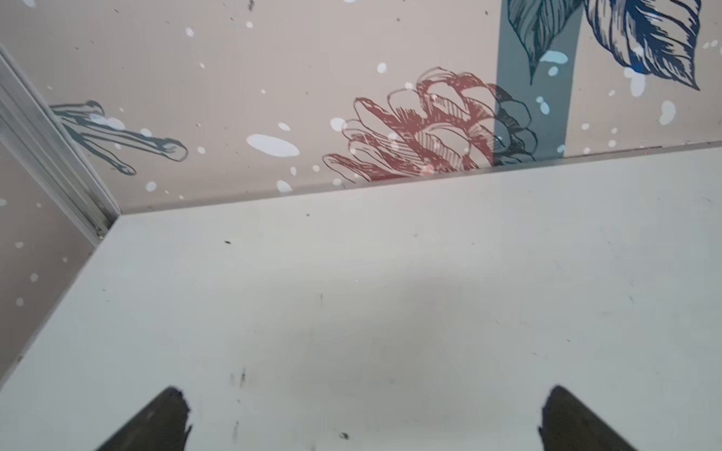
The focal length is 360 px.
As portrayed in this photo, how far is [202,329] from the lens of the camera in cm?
35.4

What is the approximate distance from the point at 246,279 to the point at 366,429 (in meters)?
0.19

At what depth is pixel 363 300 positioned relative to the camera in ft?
1.14

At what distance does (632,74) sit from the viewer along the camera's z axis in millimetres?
397

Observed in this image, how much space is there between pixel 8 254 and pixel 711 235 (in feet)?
2.38

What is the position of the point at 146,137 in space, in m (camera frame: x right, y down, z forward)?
(-0.272, -0.106, 0.456)

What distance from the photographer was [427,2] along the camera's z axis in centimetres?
35.5

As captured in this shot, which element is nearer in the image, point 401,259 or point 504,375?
point 504,375

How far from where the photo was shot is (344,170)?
1.584 feet

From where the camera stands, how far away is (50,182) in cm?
45.9

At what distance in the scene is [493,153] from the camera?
1.512 ft

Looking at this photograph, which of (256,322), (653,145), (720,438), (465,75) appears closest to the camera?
(720,438)

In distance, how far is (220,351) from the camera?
1.102ft

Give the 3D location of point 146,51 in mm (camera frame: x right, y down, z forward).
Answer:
(-235, -180, 387)

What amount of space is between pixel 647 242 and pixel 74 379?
1.757 ft

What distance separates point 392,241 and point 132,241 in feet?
1.06

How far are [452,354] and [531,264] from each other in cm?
11.5

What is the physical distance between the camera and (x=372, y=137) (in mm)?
453

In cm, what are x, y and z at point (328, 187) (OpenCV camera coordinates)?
(-4.5, -5.1, 50.1)

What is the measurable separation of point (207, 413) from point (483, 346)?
0.740ft

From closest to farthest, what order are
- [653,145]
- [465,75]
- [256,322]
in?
1. [256,322]
2. [465,75]
3. [653,145]

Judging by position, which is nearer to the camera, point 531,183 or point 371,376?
point 371,376
